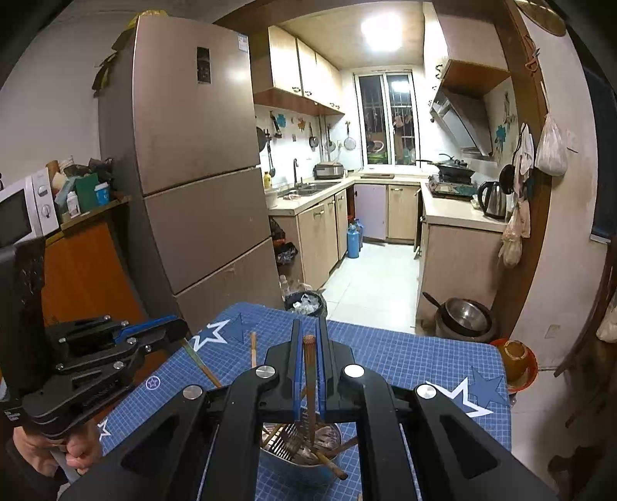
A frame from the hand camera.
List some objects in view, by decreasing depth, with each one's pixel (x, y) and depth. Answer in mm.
1. blue thermos bottle: [353, 235], 2526 mm
2. white plastic bag: [308, 304], 1528 mm
3. black trash bin: [321, 311], 1475 mm
4. range hood: [464, 118], 1200 mm
5. electric kettle: [492, 199], 1032 mm
6. silver refrigerator: [177, 122], 598 mm

